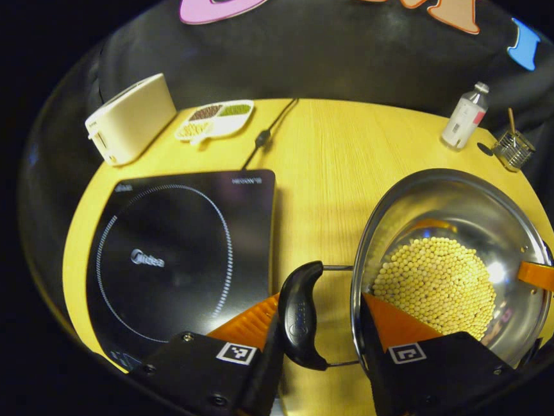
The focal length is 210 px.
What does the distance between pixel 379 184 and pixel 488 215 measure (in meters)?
0.159

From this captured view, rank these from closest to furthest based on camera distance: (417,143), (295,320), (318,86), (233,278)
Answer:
1. (295,320)
2. (233,278)
3. (417,143)
4. (318,86)

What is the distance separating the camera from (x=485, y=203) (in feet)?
0.432

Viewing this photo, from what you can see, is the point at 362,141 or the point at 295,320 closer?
the point at 295,320

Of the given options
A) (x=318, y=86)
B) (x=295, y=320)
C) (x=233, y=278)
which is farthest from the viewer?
(x=318, y=86)

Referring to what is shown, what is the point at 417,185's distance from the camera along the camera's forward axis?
0.473 ft

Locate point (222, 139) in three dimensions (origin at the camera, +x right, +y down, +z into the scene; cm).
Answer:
(-10.7, -14.2, 35.6)

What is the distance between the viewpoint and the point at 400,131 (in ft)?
1.071

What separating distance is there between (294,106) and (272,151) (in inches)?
6.96

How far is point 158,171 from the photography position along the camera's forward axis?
0.332 meters

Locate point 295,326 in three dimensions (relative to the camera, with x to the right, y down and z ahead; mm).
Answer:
(6, 75, 97)

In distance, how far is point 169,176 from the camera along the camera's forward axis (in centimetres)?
25.5

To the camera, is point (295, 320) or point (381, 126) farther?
point (381, 126)

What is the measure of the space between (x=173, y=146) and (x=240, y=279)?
0.347 metres

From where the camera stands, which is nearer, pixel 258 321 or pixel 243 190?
pixel 258 321

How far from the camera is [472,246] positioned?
0.505ft

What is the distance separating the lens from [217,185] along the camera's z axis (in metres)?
0.231

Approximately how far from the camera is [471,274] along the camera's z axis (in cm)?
14.1

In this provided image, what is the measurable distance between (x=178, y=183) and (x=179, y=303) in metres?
0.164

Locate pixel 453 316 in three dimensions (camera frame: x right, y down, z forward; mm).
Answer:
(168, 130, 120)

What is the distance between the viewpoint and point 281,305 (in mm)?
110

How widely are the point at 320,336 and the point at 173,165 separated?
1.203ft

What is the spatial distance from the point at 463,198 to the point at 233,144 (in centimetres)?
35.4
